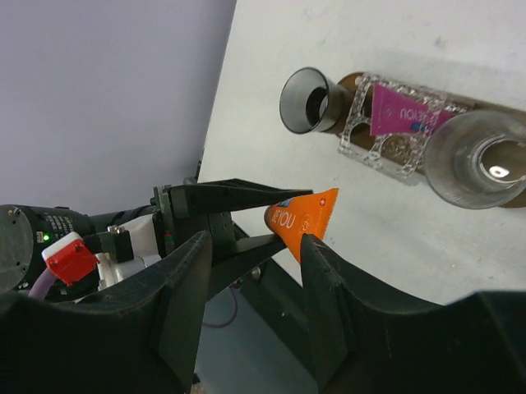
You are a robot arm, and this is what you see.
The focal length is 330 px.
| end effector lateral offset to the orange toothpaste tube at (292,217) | 24 millimeters to the right. |
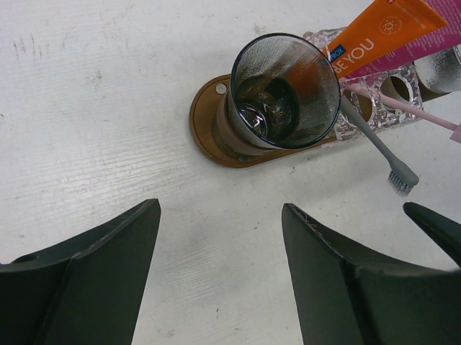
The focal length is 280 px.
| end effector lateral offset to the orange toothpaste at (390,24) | 115 millimeters to the right. |
